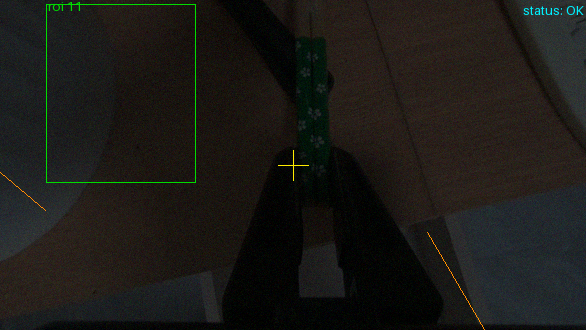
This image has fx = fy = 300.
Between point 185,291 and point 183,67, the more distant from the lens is point 185,291.
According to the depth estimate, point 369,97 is 6 inches from the camera.
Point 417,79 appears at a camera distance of 6 inches.
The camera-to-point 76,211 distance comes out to 6 inches.
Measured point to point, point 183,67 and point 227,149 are 2 inches apart.
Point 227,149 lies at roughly 6 inches from the camera.
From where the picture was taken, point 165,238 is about 6 inches away.
